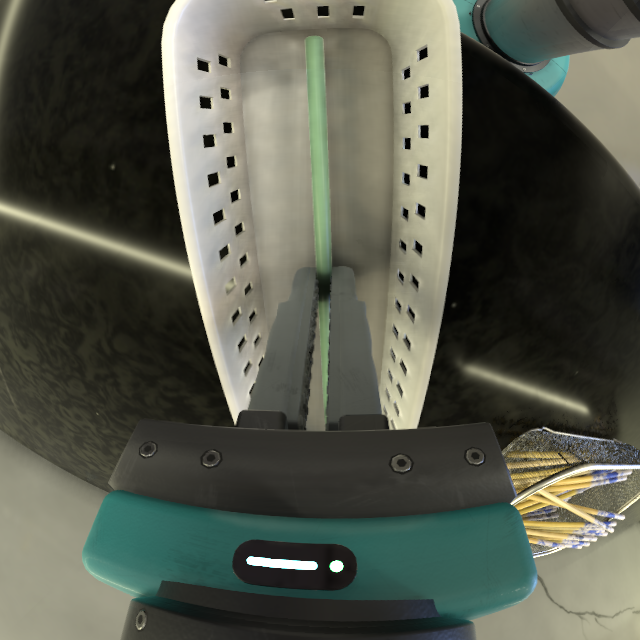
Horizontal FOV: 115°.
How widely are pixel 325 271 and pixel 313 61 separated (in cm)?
9.8

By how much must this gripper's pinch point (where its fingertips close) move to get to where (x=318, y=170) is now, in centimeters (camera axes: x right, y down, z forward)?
(-0.3, -4.4, -3.9)

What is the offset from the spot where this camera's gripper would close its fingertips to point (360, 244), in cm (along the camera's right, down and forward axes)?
(1.9, -2.0, 0.2)

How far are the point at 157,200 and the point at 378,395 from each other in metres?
0.159

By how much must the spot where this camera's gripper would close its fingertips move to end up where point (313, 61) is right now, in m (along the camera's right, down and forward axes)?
(-0.005, -0.086, -0.066)

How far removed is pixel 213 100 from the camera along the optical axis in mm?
106

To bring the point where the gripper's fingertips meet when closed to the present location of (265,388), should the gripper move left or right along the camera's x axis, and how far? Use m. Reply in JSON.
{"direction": "left", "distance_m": 0.018}

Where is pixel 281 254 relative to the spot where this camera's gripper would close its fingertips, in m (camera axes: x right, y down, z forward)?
(-0.024, -0.016, 0.007)

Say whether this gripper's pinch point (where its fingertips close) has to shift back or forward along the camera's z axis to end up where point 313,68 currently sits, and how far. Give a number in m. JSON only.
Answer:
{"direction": "back", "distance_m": 0.064}

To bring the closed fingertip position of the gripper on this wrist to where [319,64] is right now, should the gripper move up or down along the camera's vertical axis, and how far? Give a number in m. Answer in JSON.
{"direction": "up", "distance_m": 0.085}

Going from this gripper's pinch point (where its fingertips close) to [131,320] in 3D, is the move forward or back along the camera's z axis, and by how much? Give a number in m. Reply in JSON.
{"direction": "forward", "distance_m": 0.037}

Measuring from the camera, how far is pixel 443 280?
4.67 inches

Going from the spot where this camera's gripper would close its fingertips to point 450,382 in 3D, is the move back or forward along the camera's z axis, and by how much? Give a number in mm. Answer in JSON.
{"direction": "forward", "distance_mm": 55}

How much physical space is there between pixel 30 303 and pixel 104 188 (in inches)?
5.81

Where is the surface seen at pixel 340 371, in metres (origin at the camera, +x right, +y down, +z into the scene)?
(0.006, 0.015, 0.093)

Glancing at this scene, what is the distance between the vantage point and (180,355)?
218mm

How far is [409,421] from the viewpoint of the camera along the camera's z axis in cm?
16.5

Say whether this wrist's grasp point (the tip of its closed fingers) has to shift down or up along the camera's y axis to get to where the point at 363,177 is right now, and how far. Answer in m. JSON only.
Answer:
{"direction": "up", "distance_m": 0.051}

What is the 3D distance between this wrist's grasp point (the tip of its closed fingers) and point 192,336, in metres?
0.105

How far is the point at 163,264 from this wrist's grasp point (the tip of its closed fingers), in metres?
0.101
